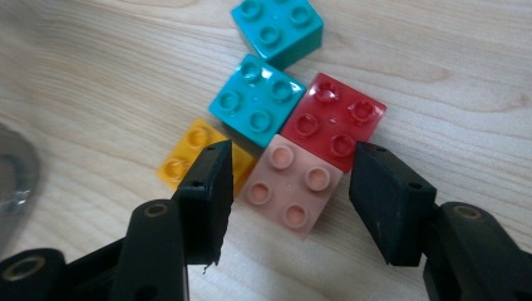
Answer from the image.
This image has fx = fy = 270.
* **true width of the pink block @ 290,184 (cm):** 3.1
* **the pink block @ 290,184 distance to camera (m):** 0.109
